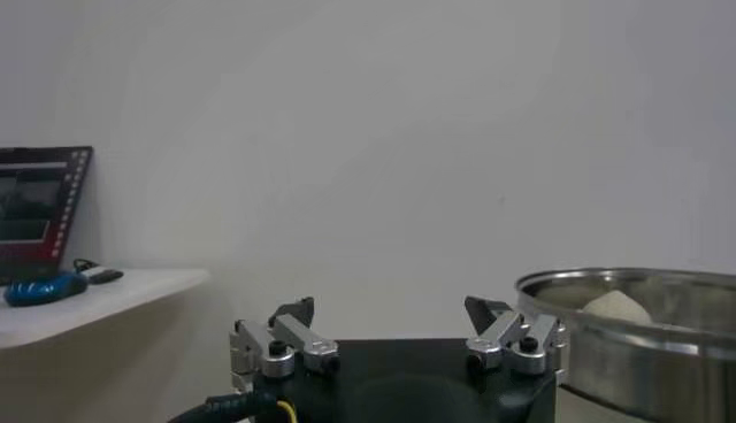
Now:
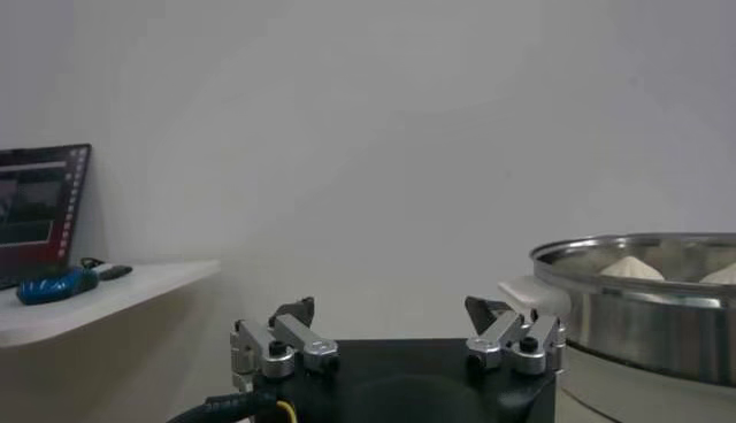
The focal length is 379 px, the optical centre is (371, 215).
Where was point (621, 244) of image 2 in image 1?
[607, 277]
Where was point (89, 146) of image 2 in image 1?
[90, 148]
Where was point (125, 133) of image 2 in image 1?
[127, 138]
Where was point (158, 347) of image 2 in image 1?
[144, 352]
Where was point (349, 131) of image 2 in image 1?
[347, 148]
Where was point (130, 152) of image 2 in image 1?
[131, 157]
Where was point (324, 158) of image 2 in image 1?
[321, 173]
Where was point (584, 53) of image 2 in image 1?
[583, 85]
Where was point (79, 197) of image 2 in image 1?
[77, 198]
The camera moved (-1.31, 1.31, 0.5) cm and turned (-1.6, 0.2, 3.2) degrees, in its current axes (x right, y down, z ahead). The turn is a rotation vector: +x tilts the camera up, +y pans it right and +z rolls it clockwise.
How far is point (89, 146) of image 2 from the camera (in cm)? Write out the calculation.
Same point in image 1: (90, 148)
Lens distortion: small
Corrected for the turn = (90, 148) rotated by (1.6, -0.2, -3.2) degrees = (83, 153)
Disparity in y = 153 - 146 = 7 px, too small to triangulate
Depth by eye ≈ 69.7 cm
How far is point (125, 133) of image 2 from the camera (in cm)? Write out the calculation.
Same point in image 1: (127, 138)
Lens distortion: small
Corrected for the turn = (127, 138) rotated by (1.6, -0.2, -3.2) degrees = (120, 141)
Disparity in y = 141 - 133 = 8 px, too small to triangulate
Depth by eye ≈ 69.3 cm
